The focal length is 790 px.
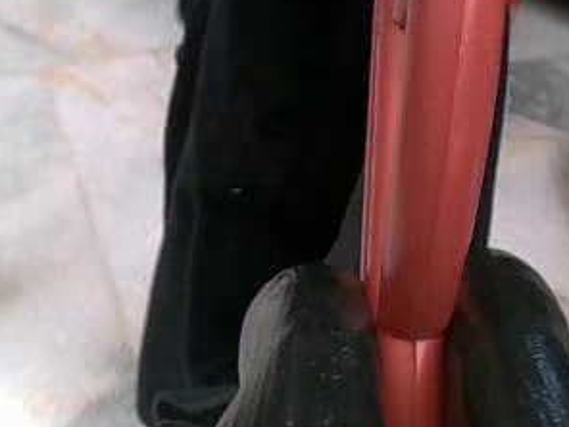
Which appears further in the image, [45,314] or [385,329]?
[45,314]

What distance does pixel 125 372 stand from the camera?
786 mm

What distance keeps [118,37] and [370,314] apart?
1.019m

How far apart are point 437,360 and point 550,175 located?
3.186 ft

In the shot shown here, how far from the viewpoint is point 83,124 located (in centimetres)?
95.9

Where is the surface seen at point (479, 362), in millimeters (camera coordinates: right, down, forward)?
(18, 14, 70)

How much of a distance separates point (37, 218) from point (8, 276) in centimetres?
7.6

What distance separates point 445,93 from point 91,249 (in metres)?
0.826

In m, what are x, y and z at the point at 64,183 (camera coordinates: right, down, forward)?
(-0.249, -0.033, 0.909)

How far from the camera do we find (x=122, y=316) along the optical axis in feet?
2.697

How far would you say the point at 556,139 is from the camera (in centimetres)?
102.3

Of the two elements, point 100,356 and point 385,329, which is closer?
point 385,329

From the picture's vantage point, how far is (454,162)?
71 mm

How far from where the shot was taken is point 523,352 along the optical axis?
0.225 feet

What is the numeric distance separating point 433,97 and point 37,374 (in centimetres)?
77.2

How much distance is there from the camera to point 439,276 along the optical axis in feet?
0.245

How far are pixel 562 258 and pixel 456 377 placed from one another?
2.981 feet

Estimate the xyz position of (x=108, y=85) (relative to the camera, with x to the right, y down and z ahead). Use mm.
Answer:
(-217, -158, 997)

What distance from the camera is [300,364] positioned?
7.0 cm

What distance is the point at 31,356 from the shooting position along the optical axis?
788 millimetres
